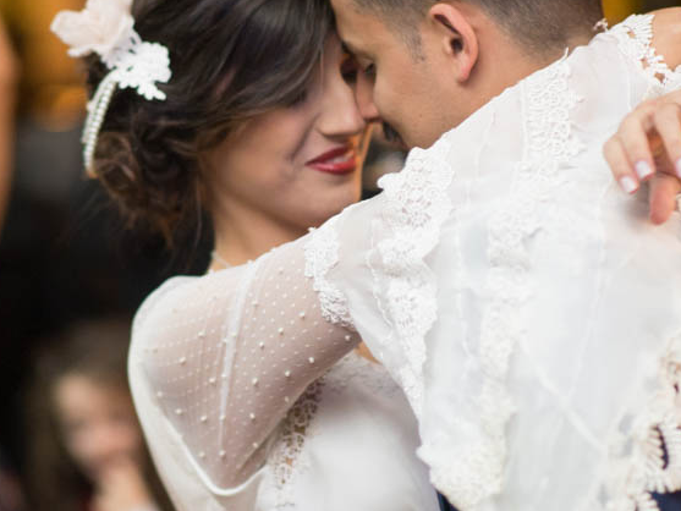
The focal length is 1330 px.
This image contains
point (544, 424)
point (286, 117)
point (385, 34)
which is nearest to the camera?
point (544, 424)

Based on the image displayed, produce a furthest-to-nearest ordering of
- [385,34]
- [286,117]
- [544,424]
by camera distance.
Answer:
1. [286,117]
2. [385,34]
3. [544,424]

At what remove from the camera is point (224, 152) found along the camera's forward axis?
197 cm

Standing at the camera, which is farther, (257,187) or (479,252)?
(257,187)

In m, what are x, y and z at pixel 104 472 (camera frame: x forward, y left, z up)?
(3.24, 0.58, -0.53)

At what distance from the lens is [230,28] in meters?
1.88

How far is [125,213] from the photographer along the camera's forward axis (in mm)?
2148

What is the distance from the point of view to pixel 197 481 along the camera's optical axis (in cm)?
189

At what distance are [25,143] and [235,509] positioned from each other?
245cm

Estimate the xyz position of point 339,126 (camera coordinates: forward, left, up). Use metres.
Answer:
(1.89, 0.00, 0.18)

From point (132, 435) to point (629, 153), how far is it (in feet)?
7.54

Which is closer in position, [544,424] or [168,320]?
[544,424]

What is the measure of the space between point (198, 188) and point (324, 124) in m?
0.25

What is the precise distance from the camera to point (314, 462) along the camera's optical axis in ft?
5.92

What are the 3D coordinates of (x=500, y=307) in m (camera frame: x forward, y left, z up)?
(1.28, -0.15, -0.05)

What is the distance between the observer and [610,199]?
1288 millimetres

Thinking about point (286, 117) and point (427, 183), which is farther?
point (286, 117)

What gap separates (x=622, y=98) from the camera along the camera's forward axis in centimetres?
137

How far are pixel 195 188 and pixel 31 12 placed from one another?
4.04 metres

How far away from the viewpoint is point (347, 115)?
1.90 metres

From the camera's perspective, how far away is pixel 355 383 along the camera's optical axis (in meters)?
1.83

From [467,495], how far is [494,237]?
0.25 m

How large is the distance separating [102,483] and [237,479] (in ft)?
4.84
